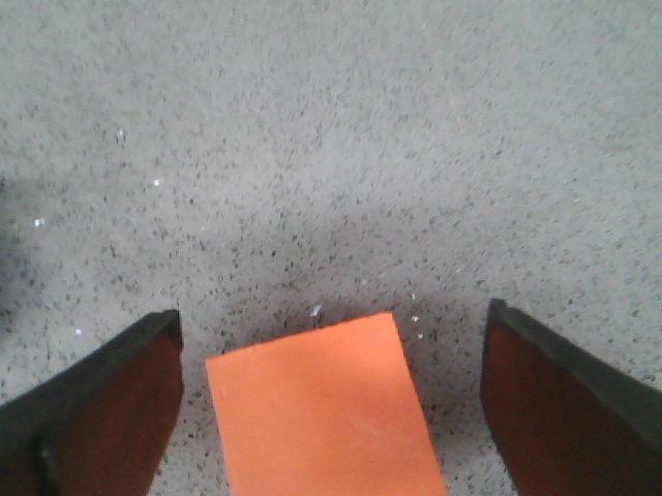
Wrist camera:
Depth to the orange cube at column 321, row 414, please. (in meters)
Roughly 0.148 meters.

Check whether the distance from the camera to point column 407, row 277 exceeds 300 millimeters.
Nope.

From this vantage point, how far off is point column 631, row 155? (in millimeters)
It's about 271 millimeters away.

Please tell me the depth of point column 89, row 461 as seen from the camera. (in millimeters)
Close to 76 millimeters.

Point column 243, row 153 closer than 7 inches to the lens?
Nope.

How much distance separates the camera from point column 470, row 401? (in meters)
0.213 meters, roughly.

